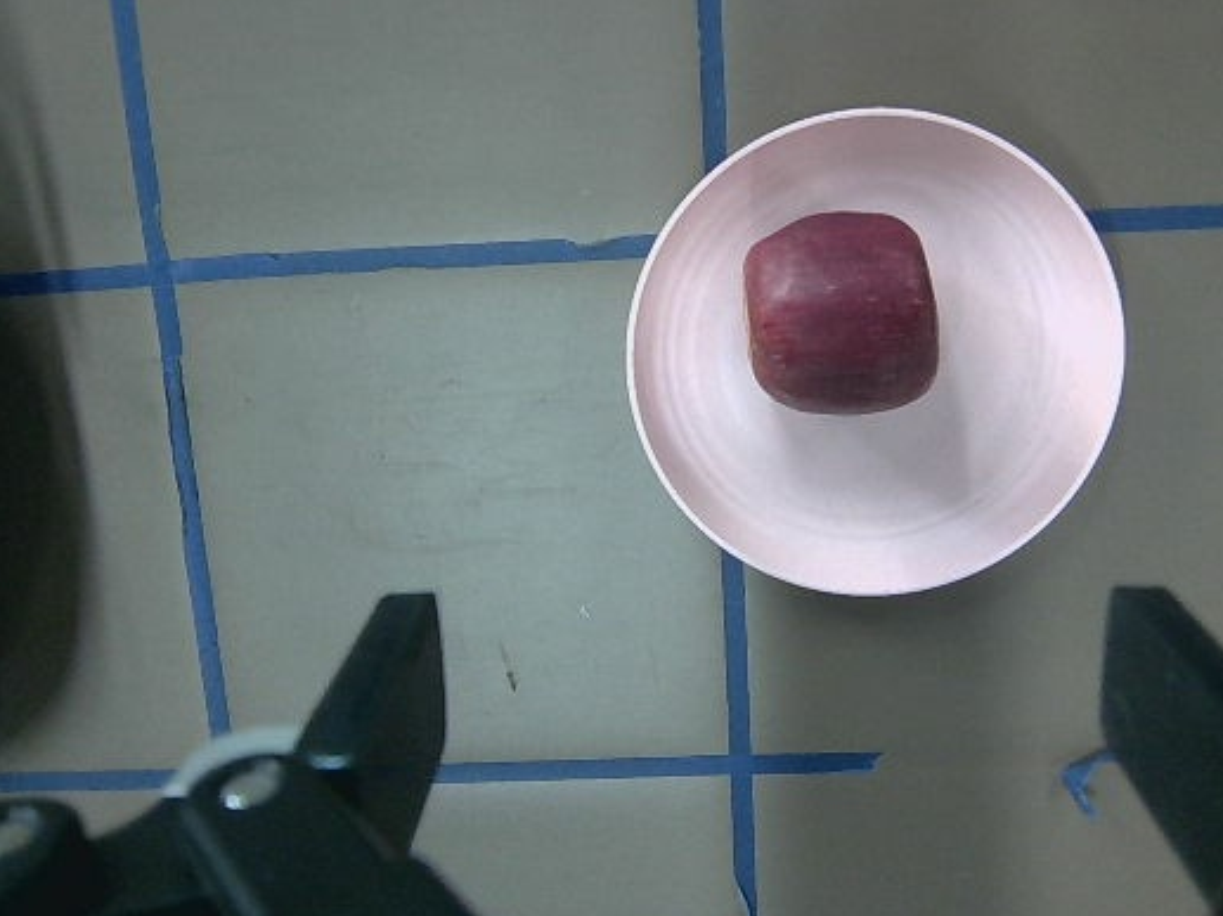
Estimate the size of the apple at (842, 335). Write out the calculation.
Real size ≈ 7.3 cm
Endpoints: (832, 214), (850, 414)
Size in the image = √((850 − 832)² + (414 − 214)²) = 201 px
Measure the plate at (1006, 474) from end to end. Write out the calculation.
Real size ≈ 19.7 cm
Endpoints: (628, 352), (1124, 352)
Size in the image = 1124 − 628 = 496 px
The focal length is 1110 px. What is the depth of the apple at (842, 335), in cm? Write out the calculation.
Depth = focal length × real size / size in the image = 1110 × 7.3 / 201 = 40.3 cm
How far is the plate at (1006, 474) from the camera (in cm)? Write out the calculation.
Depth = focal length × real size / size in the image = 1110 × 19.7 / 496 = 44.1 cm
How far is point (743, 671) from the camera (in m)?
0.497
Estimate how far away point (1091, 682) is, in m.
0.492
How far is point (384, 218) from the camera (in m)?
0.464
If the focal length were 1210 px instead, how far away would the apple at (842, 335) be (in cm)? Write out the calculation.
Depth = focal length × real size / size in the image = 1210 × 7.3 / 201 = 43.9 cm
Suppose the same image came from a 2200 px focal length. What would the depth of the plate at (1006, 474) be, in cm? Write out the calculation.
Depth = focal length × real size / size in the image = 2200 × 19.7 / 496 = 87.4 cm
